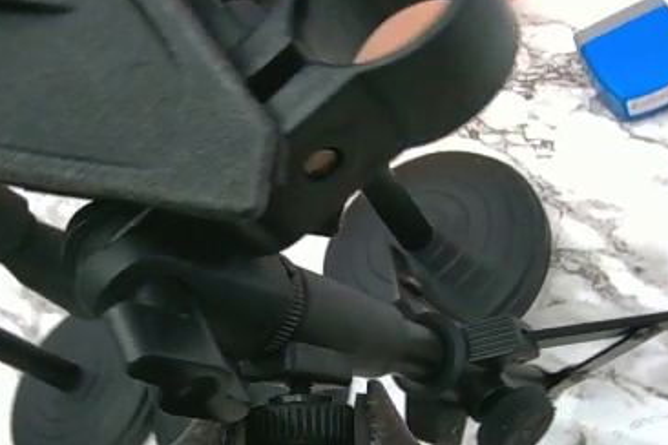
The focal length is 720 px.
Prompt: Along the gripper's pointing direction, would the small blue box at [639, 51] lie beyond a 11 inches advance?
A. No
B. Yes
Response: A

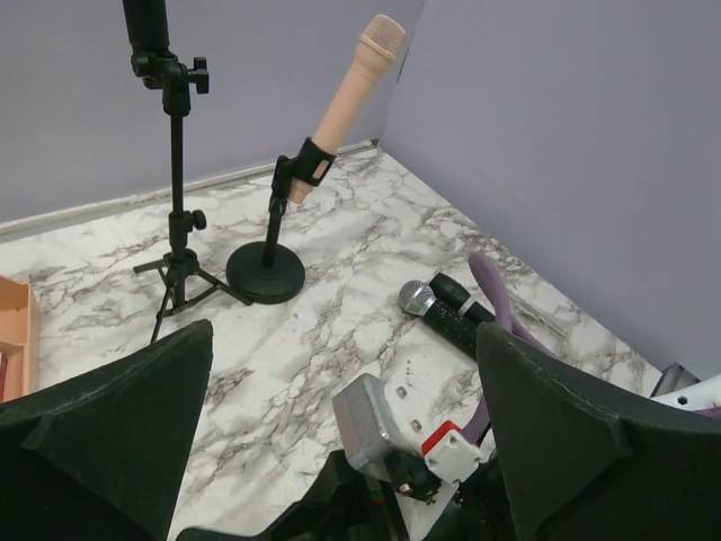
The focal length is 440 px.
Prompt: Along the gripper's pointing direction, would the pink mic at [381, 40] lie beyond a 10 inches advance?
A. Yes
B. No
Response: A

